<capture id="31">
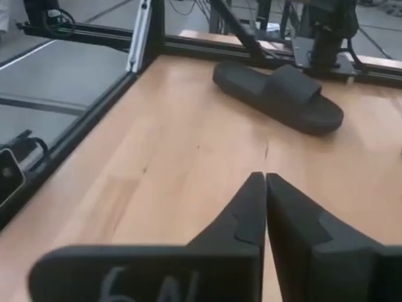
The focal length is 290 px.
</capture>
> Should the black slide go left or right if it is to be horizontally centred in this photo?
left
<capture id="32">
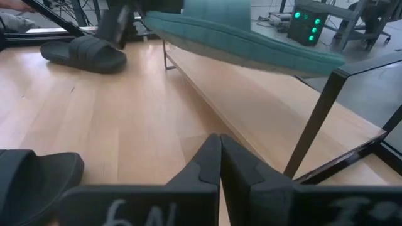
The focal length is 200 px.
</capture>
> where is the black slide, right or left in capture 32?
left
